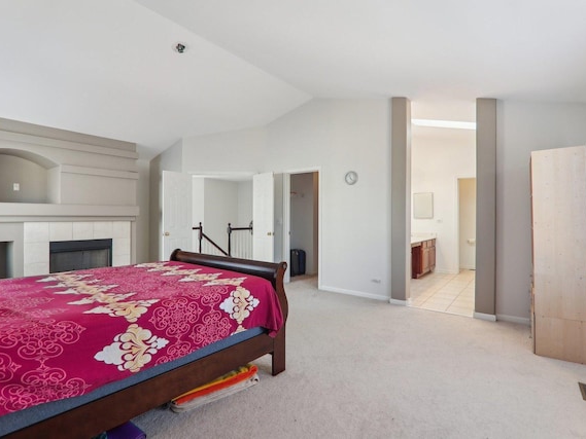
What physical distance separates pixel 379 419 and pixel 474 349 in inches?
60.7

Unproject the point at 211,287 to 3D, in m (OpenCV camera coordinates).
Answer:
(-0.54, 0.45, 2.13)

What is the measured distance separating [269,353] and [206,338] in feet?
2.15

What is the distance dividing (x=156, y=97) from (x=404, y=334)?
4.46 metres

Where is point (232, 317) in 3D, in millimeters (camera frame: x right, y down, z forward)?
(-392, 628, 2090)

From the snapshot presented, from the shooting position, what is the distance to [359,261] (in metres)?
4.90

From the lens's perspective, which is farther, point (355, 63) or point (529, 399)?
point (355, 63)

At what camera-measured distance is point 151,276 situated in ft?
8.34

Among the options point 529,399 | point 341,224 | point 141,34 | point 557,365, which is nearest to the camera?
point 529,399

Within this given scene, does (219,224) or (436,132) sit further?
(219,224)

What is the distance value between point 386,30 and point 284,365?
9.27 feet

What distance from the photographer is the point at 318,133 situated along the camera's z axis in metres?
5.32

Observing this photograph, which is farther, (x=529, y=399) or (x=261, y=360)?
(x=261, y=360)

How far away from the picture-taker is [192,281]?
2321 millimetres

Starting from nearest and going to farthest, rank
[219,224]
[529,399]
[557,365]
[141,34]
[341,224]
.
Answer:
[529,399] < [557,365] < [141,34] < [341,224] < [219,224]

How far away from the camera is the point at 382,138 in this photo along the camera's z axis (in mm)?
4685

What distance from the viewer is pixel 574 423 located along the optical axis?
6.39ft

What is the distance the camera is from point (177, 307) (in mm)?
1832

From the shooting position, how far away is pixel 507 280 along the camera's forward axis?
3836 mm

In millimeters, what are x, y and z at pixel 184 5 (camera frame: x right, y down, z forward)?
(-976, -1927, 2919)

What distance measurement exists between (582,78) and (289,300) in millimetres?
3936

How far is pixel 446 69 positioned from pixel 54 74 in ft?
14.2

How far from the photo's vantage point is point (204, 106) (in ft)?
16.8
